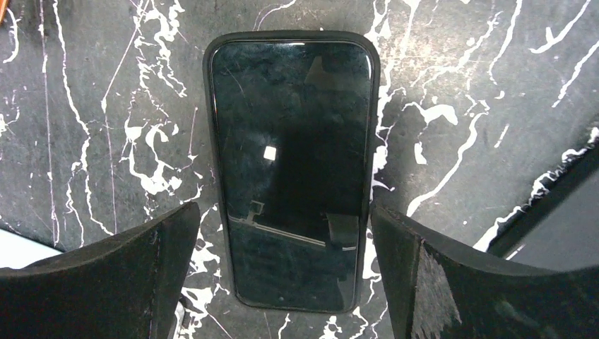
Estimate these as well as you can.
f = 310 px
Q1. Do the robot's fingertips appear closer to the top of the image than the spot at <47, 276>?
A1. Yes.

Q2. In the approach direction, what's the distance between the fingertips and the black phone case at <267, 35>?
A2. Something like 43mm.

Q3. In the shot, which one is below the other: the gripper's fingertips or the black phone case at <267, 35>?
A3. In the shot, the gripper's fingertips are below the black phone case at <267, 35>.

